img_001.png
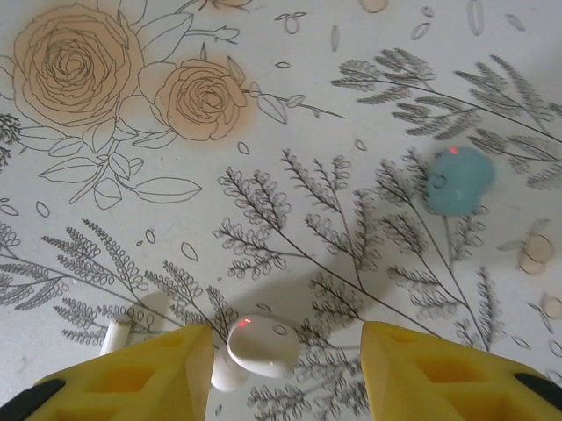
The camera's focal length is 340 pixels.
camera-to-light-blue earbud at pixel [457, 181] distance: 9.8 cm
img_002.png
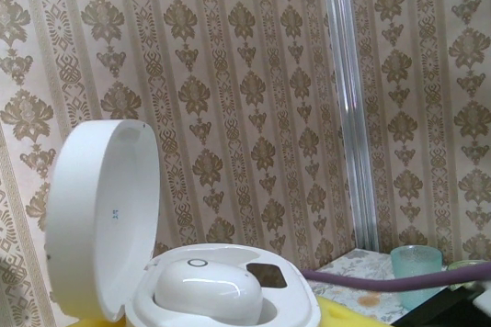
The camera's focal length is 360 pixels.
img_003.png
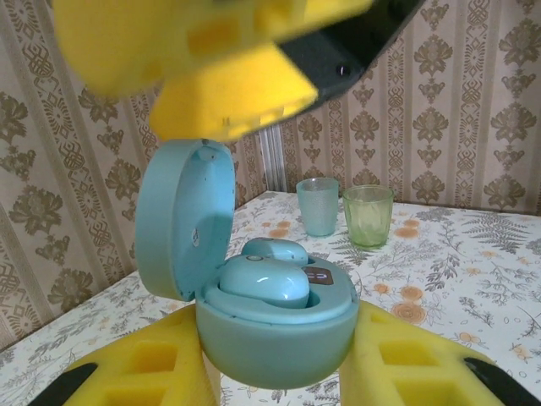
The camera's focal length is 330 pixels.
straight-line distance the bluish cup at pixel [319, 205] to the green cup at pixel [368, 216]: 9.4 cm
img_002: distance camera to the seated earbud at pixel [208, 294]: 6.4 cm
